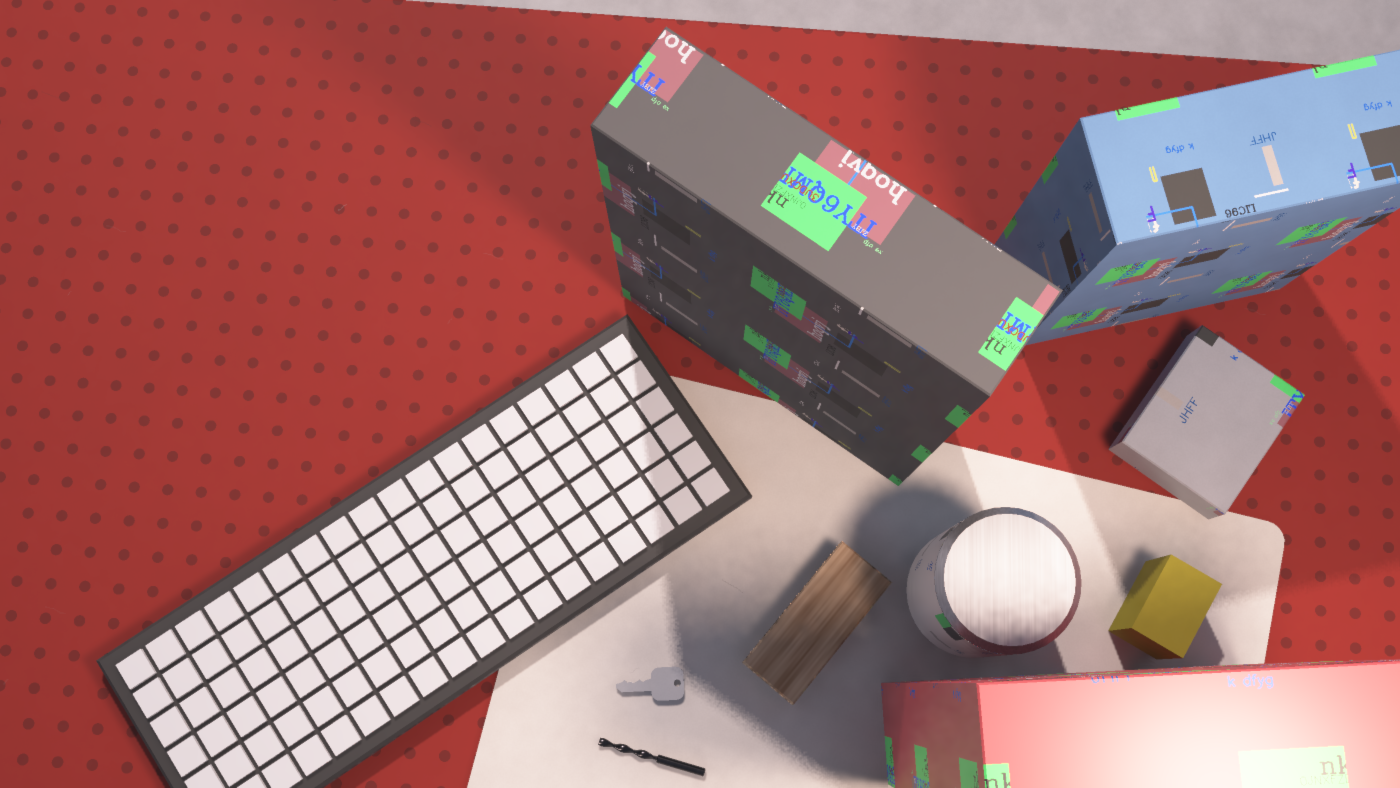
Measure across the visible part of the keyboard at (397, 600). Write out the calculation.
Actual size: about 35.7 cm
Edges: (155, 759), (692, 409)
Size in the image = sqrt((692 - 155)^2 + (759 - 409)^2) = 641 px
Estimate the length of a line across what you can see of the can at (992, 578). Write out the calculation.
Actual size: about 7.3 cm
Edges: (986, 509), (1000, 655)
Size in the image = sqrt((1000 - 986)^2 + (655 - 509)^2) = 147 px
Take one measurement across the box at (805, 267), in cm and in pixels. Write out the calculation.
Actual size: about 19.7 cm
Edges: (592, 122), (990, 394)
Size in the image = sqrt((990 - 592)^2 + (394 - 122)^2) = 482 px
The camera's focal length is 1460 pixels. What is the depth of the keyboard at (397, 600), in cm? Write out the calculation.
Depth = focal length * actual size / size in the image = 1460 * 35.7 / 641 = 81.3 cm
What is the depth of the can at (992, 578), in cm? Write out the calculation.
Depth = focal length * actual size / size in the image = 1460 * 7.3 / 147 = 72.5 cm
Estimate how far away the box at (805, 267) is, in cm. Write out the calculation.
Depth = focal length * actual size / size in the image = 1460 * 19.7 / 482 = 59.7 cm
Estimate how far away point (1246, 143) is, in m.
0.676
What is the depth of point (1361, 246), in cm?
88.4
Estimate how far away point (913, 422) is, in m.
0.699
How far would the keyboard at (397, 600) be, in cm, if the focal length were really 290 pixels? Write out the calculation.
Depth = focal length * actual size / size in the image = 290 * 35.7 / 641 = 16.2 cm
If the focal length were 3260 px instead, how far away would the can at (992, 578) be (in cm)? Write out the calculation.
Depth = focal length * actual size / size in the image = 3260 * 7.3 / 147 = 161.9 cm
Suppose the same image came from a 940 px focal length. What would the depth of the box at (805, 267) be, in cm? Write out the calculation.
Depth = focal length * actual size / size in the image = 940 * 19.7 / 482 = 38.4 cm
